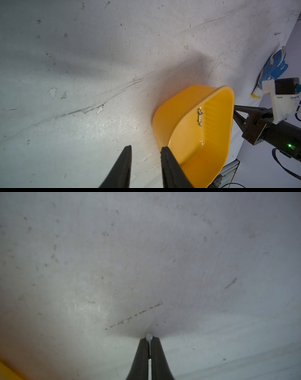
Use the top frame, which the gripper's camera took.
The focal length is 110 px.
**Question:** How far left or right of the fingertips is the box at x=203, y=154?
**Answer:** Right 16.1 cm.

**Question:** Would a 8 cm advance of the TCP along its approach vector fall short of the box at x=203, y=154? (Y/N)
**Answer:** Y.

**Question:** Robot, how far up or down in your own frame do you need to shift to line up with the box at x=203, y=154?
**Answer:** Down 19.6 cm.

